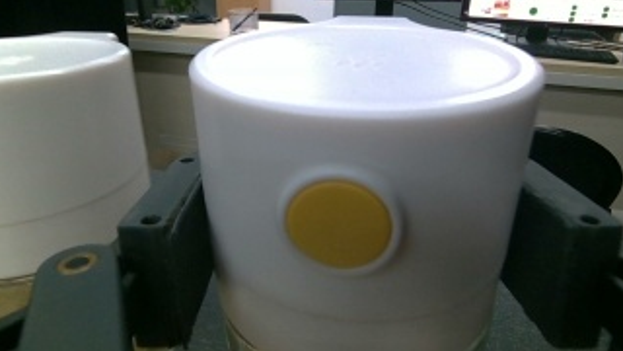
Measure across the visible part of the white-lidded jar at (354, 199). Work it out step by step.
Actual size ≈ 5.1 cm
Edge pixels: (207, 199), (516, 199)
Apparent size = 516 - 207 = 309 px
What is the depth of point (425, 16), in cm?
175.6
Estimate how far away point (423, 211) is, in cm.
5.8
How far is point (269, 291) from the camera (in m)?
0.068
